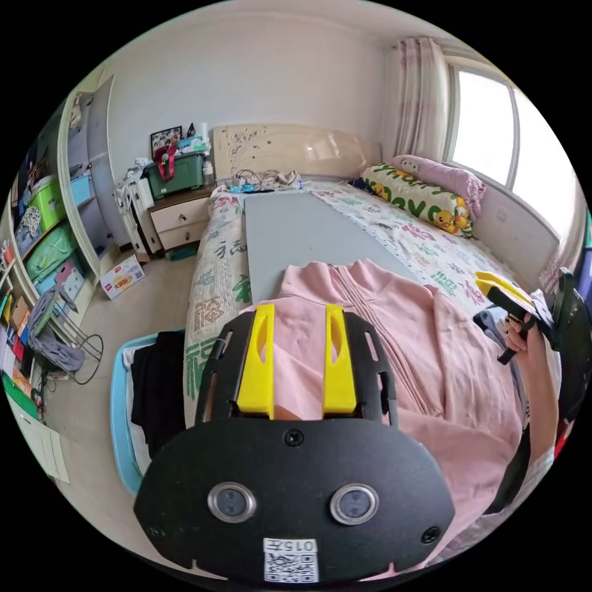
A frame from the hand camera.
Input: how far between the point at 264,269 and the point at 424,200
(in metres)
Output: 1.820
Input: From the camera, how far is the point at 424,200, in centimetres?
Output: 129.8
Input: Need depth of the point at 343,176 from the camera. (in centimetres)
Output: 235.2
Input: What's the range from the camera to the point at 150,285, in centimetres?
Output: 155.9
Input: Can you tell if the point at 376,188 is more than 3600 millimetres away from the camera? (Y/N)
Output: N
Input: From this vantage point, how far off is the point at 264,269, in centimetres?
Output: 59.3
